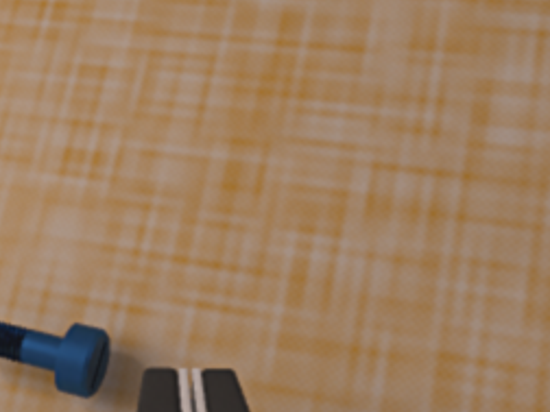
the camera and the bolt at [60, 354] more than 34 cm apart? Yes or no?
no

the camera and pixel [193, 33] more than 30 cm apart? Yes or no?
no

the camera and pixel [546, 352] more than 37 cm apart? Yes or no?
no

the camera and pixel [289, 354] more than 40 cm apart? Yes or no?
no

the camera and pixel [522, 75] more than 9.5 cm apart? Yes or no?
yes

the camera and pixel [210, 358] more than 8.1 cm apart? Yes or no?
yes

